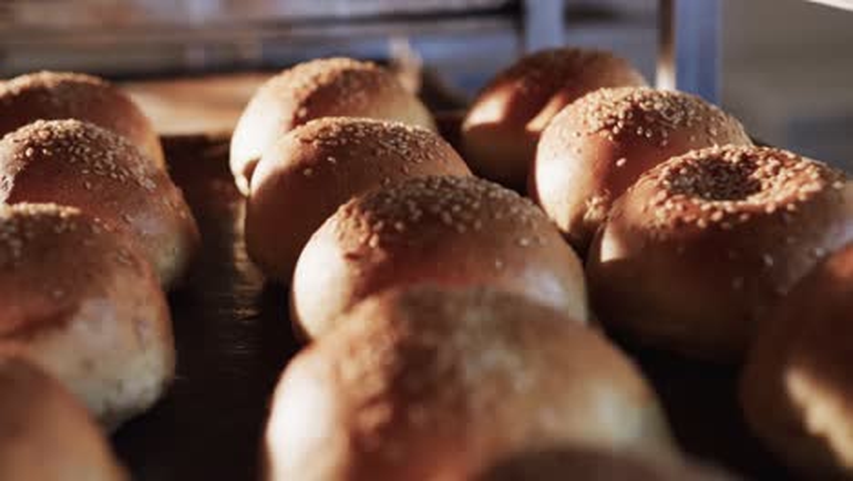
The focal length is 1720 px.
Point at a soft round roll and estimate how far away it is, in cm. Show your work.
Pixel: (434, 250)
Edge pixels: (299, 257), (562, 239)
Size in the image = √((562 − 299)² + (257 − 239)²) = 264 px
Physical size ≈ 9.3 cm
Distance from the camera = focal length × physical size ÷ size in the image = 1720 × 9.3 ÷ 264 = 60.6 cm
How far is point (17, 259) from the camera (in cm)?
57.5
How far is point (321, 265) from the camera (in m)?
0.62
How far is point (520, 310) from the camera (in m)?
0.50
